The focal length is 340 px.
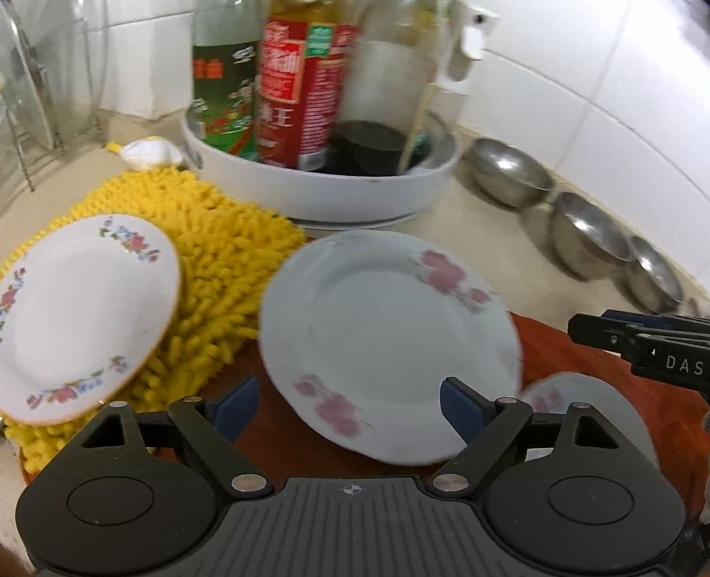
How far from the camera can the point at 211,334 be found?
186mm

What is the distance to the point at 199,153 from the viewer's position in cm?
25.5

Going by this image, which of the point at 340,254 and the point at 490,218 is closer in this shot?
the point at 340,254

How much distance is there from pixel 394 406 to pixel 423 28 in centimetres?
24.3

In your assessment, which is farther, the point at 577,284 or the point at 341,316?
the point at 577,284

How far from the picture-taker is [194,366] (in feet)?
0.574

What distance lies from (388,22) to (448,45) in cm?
14.1

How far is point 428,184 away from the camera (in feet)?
0.942

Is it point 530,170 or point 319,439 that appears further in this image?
point 530,170

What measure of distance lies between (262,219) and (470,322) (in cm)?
17.3

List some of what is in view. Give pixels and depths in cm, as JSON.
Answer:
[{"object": "red cloth", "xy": [580, 355], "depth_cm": 24.4}, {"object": "yellow mat", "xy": [225, 268], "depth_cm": 21.7}, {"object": "small white floral plate", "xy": [74, 314], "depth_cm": 17.4}]

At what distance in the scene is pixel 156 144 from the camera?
0.269 m

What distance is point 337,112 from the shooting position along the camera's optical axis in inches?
9.62

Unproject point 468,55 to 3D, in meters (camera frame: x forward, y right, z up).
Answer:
(0.250, 0.106, 0.217)

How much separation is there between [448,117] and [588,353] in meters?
0.290

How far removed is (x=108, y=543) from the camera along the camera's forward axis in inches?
1.30

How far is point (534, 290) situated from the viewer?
29.9 centimetres

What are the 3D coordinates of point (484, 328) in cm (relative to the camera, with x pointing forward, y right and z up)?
(23.6, 9.5, -2.9)
